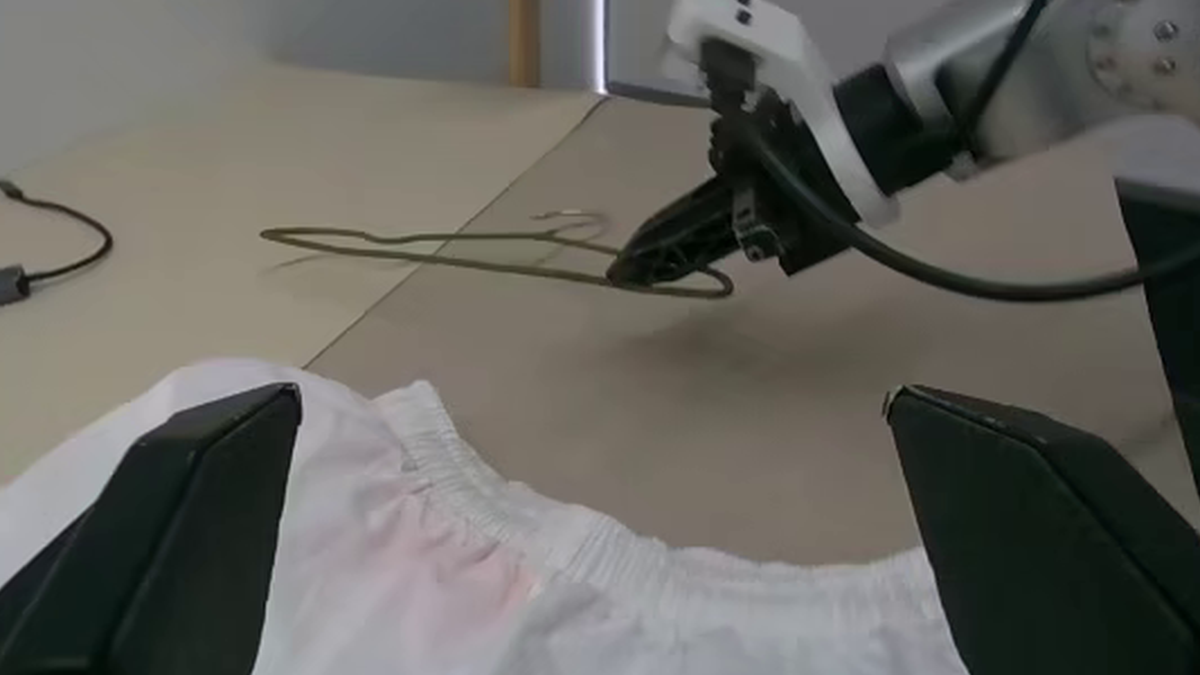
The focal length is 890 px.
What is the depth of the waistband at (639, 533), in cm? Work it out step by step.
Physical size: about 18.1 cm
Endpoints: (408, 456), (918, 627)
Size in the image = sqrt((918 - 408)^2 + (627 - 456)^2) = 538 px
Depth = focal length * physical size / size in the image = 890 * 18.1 / 538 = 29.9 cm
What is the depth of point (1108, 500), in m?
0.07
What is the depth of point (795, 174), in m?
0.32
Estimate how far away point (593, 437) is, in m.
0.38
